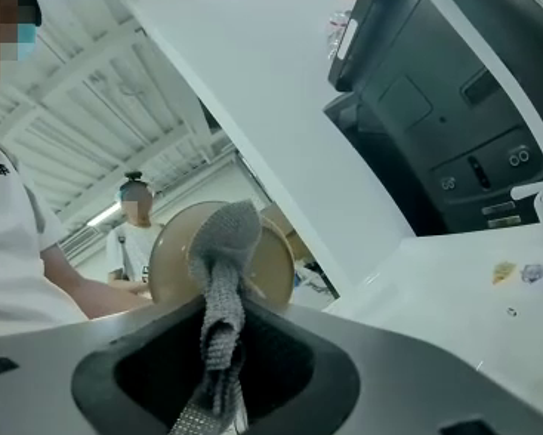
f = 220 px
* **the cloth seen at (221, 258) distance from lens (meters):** 0.11
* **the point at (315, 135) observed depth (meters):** 0.62
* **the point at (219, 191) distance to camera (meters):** 3.34
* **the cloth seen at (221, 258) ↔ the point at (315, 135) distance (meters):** 0.60
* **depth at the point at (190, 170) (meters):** 3.28
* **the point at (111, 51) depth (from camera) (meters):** 1.12
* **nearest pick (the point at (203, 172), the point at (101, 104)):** point at (101, 104)
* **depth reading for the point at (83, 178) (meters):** 2.29
